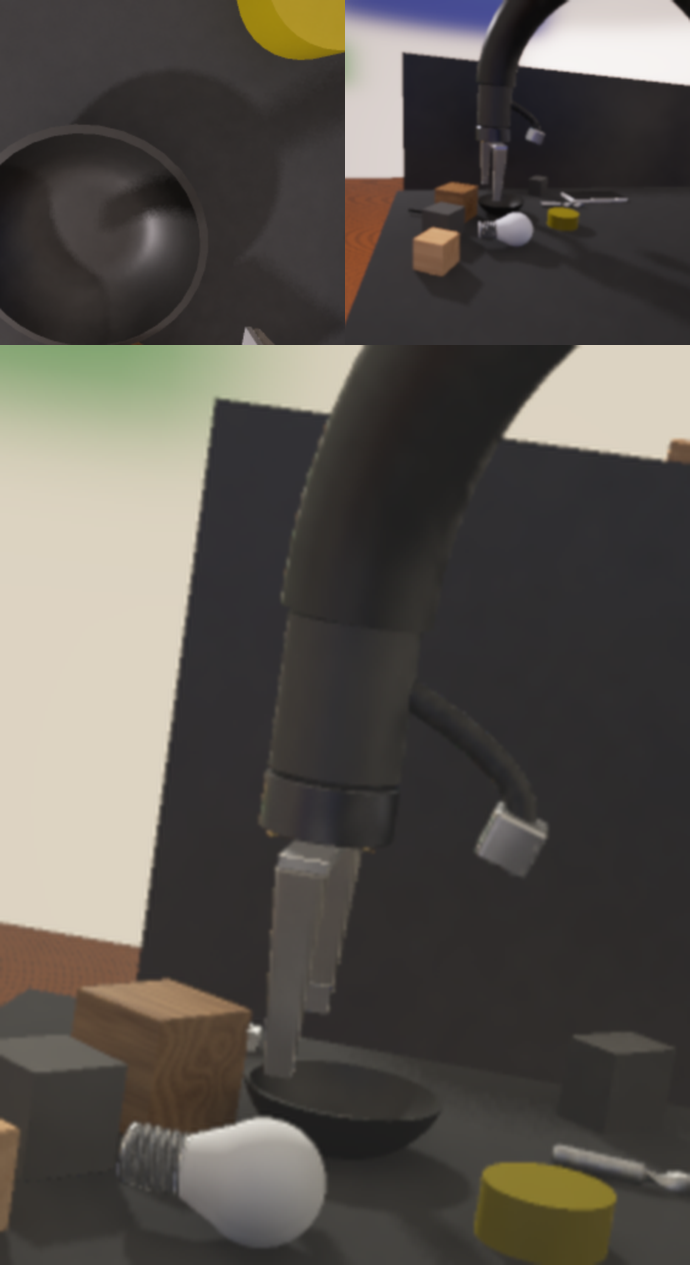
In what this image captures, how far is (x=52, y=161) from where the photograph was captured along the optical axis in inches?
5.09

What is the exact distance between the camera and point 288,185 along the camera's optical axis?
160 millimetres

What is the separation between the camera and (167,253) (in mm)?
144

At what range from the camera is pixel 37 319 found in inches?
5.12

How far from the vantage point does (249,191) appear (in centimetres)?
15.8

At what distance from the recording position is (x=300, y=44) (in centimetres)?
12.8

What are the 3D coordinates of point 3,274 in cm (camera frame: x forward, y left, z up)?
(12.8, 7.4, -4.5)

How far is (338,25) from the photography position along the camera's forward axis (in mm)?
124

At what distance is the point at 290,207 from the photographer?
0.162m

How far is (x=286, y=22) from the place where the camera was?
0.398 feet
